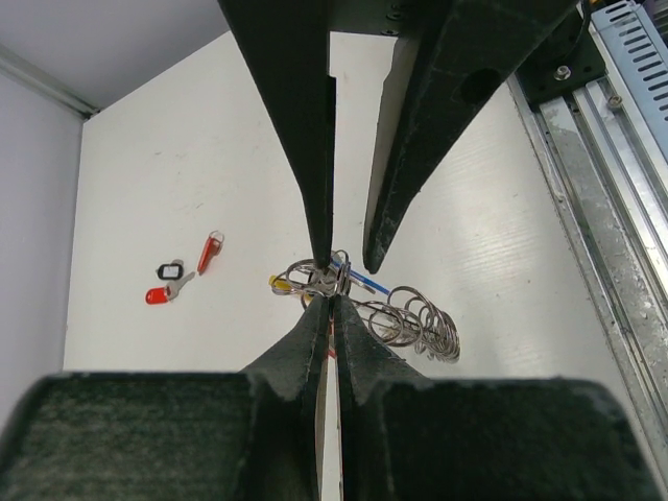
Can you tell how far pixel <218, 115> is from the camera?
About 60.8 cm

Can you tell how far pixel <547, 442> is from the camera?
About 3.1 cm

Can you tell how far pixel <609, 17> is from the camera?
About 39.2 cm

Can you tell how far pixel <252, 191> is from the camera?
About 53.8 cm

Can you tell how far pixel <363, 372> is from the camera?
About 7.9 cm

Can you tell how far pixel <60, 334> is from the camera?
About 65.0 cm

